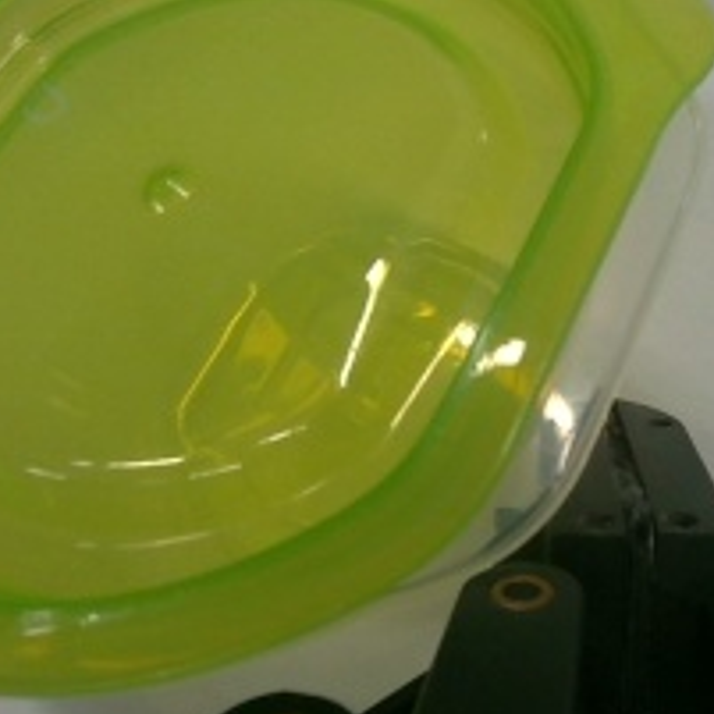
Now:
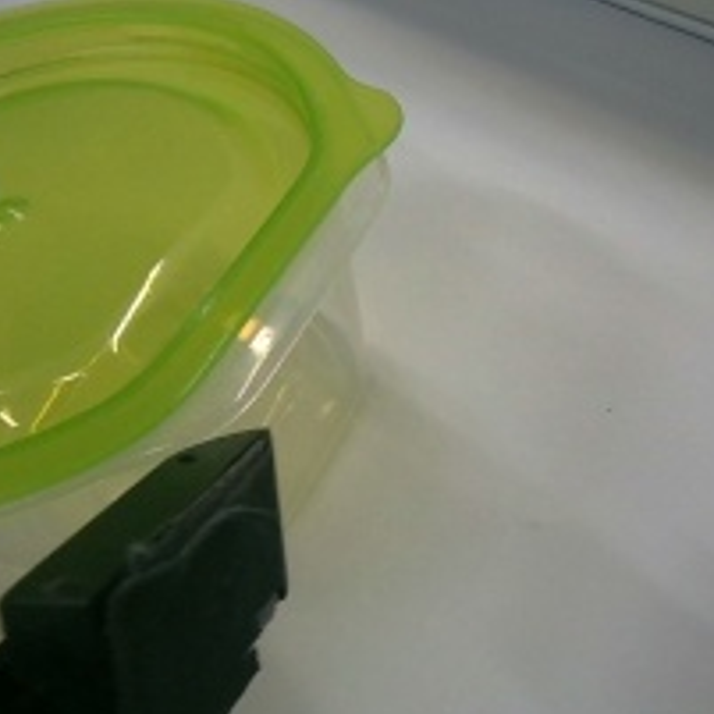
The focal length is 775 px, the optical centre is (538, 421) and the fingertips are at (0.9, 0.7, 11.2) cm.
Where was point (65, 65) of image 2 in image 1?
out of view
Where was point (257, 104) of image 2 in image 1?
[473, 14]
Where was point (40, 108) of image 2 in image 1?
[176, 29]
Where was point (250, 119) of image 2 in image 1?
[466, 35]
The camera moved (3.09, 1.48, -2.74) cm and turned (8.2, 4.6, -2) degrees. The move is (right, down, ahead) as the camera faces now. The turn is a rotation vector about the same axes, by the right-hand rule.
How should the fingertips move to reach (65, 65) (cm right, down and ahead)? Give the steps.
Same point in image 1: out of view, so can't triangulate
Depth by eye ≈ 13.8 cm
Right of the camera = (x - centre x) × depth / focal length = (65 - 538) × 13.8 / 775 = -8.4 cm
Down from the camera = (y - centre y) × depth / focal length = (65 - 421) × 13.8 / 775 = -6.3 cm
Offset = (right, down, depth) - fingertips = (-8.4, -6.3, 13.8) - (0.9, 0.7, 11.2) = (-9.3, -7.0, 2.6) cm
Between the fingers? no
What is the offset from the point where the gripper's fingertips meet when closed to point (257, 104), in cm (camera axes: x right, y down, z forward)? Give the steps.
Same point in image 1: (473, 14)
Lens distortion: small
Corrected for the turn = (473, 14) rotated by (-8.2, -4.6, 2) degrees = (427, 141)
Disparity in x = 427 - 257 = 170 px
Pixels from centre = 427 - 538 = -111 px
Depth = (focal length × move right - pixels from centre × move ahead) / disparity = (775 × 3.09 - (-111) × (-2.74)) / 170 = (2394.75 - 304.14) / 170 = 2090.61 / 170 = 12.3 cm
Right of the camera = (x - centre x) × depth / focal length = (257 - 538) × 12.3 / 775 = -4.5 cm
Down from the camera = (y - centre y) × depth / focal length = (104 - 421) × 12.3 / 775 = -5.0 cm
Offset = (right, down, depth) - fingertips = (-4.5, -5.0, 12.3) - (0.9, 0.7, 11.2) = (-5.4, -5.7, 1.1) cm
Between the fingers? no
